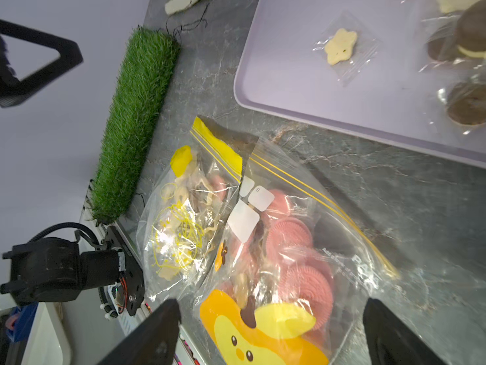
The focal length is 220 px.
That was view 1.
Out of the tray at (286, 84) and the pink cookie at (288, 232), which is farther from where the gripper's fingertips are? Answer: the tray
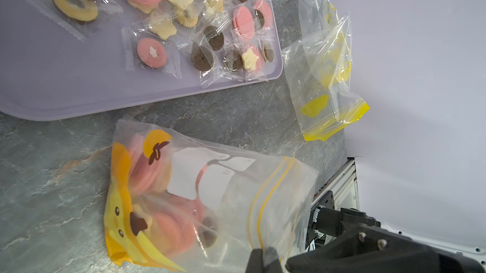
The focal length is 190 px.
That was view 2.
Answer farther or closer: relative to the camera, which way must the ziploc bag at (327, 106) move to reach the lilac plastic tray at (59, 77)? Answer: closer
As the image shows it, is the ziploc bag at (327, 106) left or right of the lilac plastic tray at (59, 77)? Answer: right
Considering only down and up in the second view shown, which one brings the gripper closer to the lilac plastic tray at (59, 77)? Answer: up
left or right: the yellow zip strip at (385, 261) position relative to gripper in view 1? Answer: right
